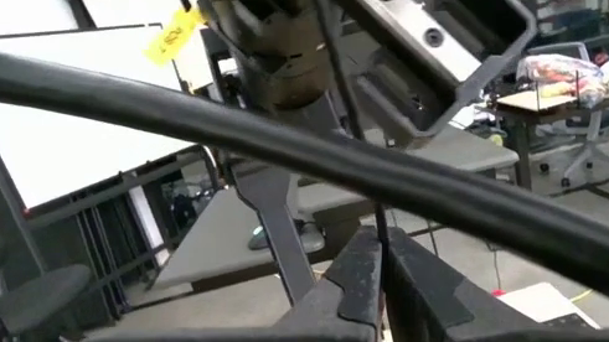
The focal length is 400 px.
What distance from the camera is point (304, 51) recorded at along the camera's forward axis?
0.572 ft

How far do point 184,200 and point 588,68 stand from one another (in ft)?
9.90

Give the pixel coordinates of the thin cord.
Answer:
(382, 223)

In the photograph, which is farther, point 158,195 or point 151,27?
point 158,195

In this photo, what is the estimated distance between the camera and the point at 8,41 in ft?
7.43

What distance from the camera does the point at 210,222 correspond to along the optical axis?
1107mm

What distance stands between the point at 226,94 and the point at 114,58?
2745 millimetres

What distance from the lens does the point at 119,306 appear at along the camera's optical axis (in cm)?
270.4

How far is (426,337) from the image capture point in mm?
63

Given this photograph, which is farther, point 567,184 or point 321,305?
point 567,184

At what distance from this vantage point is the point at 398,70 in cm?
12.0

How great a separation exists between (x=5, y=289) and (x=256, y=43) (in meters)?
2.73

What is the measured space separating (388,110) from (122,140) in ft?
9.52

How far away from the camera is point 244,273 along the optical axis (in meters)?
0.84

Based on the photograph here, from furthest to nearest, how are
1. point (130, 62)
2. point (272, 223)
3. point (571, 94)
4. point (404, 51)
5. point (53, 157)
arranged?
point (130, 62)
point (53, 157)
point (571, 94)
point (272, 223)
point (404, 51)

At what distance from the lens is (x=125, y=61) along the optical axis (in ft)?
8.89

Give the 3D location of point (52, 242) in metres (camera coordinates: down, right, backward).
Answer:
(0.399, -1.394, -2.367)

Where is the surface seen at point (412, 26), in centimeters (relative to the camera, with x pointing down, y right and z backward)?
(-4.2, 3.1, -11.4)
